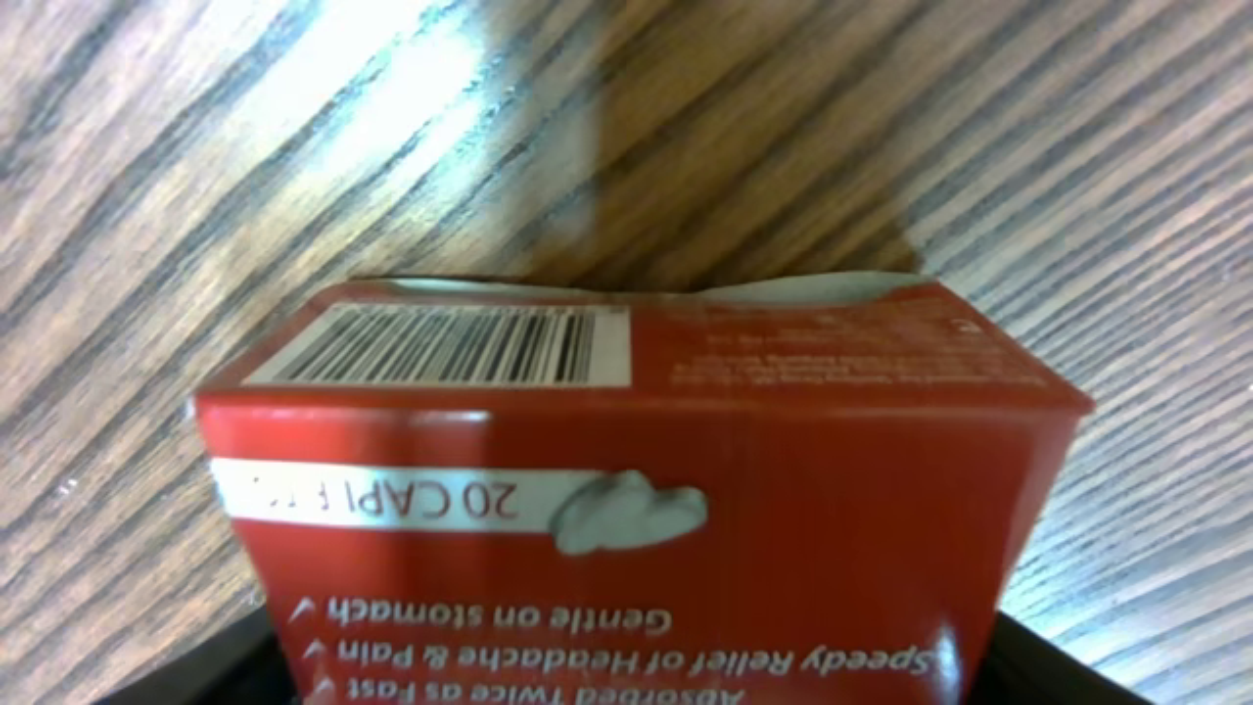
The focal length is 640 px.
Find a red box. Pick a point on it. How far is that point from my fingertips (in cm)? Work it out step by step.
Where the fingertips would meet: pixel (619, 583), depth ≈ 9.5 cm
Red box: pixel (590, 498), depth ≈ 5.1 cm
Ahead = object depth - fingertip depth = 5.1 - 9.5 = -4.4 cm
Right of the fingertips ≈ -0.2 cm
Down from the fingertips ≈ -2.3 cm
Straight-line distance = sqrt(ahead^2 + right^2 + down^2) = sqrt((-4.4)^2 + (-0.2)^2 + (-2.3)^2) = 5.0 cm
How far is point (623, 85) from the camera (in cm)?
6.6
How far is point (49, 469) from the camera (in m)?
0.088
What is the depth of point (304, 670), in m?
0.061
